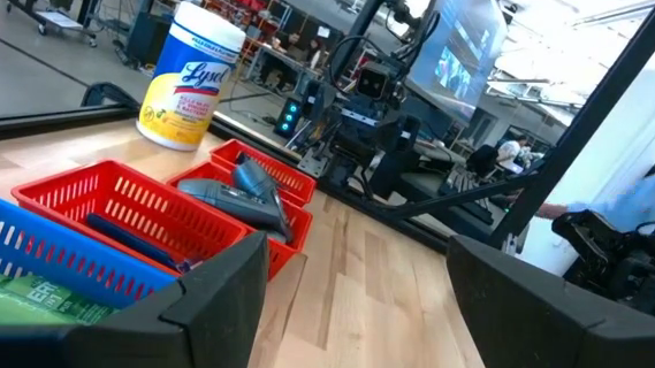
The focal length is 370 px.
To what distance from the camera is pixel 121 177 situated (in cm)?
34.8

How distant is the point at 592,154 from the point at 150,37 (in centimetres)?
355.3

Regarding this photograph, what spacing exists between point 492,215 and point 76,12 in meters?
3.949

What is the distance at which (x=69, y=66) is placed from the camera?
250.3 cm

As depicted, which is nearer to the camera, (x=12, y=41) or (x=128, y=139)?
(x=128, y=139)

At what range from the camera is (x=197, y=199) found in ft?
1.160

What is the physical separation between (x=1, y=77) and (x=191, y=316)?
2.657 m

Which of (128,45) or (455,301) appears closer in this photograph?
(455,301)

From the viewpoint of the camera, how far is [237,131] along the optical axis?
715 millimetres

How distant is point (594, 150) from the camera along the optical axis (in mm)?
2641

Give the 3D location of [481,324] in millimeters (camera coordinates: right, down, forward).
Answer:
(37, 34, 89)

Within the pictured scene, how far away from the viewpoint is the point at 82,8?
323.0cm

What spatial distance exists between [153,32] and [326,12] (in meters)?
1.599

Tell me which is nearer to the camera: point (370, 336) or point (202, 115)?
point (370, 336)

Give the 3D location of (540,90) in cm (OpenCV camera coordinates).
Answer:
(195.6, -86.2, 340.9)

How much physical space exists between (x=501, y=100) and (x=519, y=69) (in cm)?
32.6

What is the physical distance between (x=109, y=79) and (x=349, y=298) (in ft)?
9.420

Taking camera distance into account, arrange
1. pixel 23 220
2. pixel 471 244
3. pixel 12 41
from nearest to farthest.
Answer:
pixel 471 244, pixel 23 220, pixel 12 41

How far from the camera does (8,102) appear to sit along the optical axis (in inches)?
71.53

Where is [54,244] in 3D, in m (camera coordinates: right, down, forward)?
(-0.176, 0.039, 0.237)

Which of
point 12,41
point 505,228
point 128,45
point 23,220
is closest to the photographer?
point 23,220

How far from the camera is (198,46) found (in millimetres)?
512

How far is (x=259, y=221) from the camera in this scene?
1.237 ft
